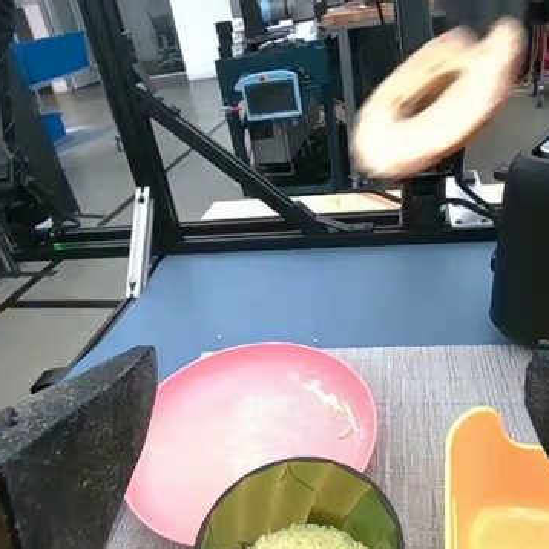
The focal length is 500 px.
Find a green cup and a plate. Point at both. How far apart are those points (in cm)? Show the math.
Green cup: at (302, 491), depth ≈ 24.4 cm
Plate: at (267, 404), depth ≈ 41.6 cm
Difference in the image plane ≈ 2.5 cm
Depth difference = 41.6 − 24.4 = 17.2 cm
Total distance = √(difference in the image plane² + depth difference²) = √(2.5² + 17.2²) = 17.4 cm
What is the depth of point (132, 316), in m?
0.58
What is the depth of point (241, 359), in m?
0.44
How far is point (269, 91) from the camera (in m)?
2.53
